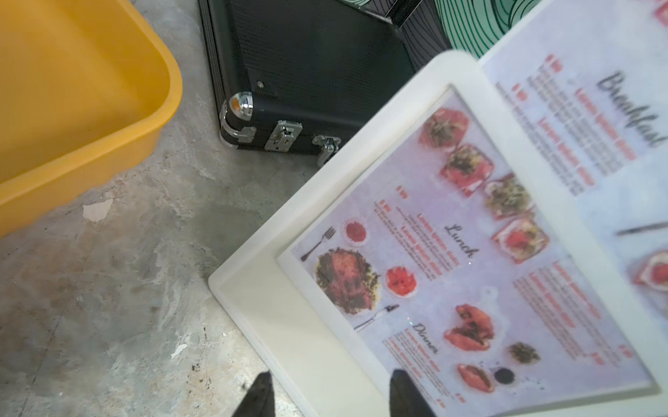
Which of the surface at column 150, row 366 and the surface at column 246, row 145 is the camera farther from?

That would be the surface at column 246, row 145.

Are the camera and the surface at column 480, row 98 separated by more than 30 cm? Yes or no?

no

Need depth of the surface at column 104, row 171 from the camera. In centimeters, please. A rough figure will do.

Around 19 cm.

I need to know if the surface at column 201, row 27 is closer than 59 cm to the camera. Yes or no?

yes

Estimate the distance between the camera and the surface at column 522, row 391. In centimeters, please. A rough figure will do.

Roughly 14 cm.

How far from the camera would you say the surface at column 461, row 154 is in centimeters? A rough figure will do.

Around 12 cm.

